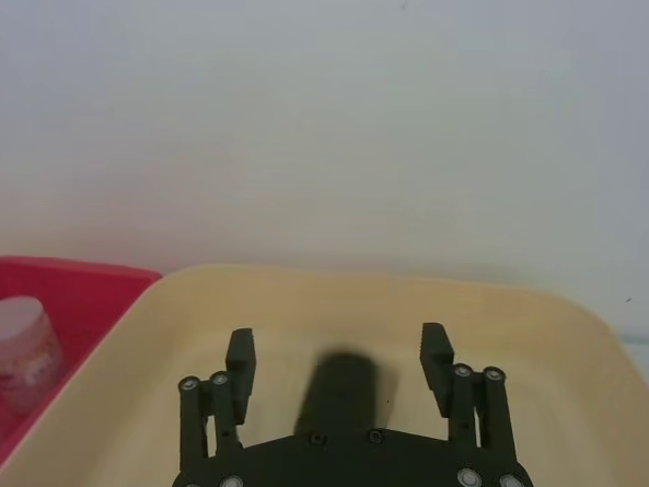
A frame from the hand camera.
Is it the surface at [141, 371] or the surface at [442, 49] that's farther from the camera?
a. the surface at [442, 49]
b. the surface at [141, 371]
b. the surface at [141, 371]
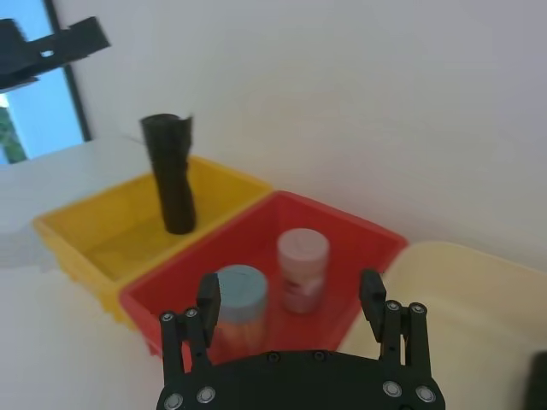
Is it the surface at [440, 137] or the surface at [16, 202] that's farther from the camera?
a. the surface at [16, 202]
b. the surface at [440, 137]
a. the surface at [16, 202]
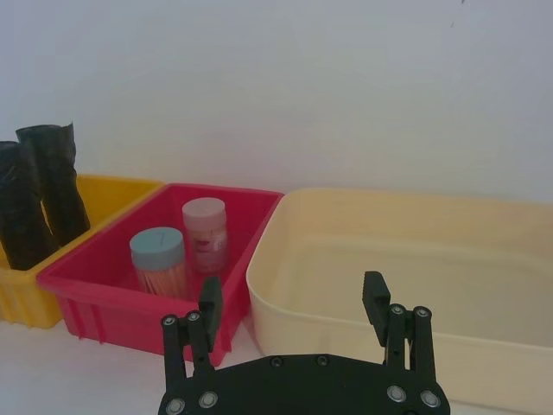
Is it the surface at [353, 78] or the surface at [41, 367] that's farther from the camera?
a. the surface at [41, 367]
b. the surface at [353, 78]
b. the surface at [353, 78]
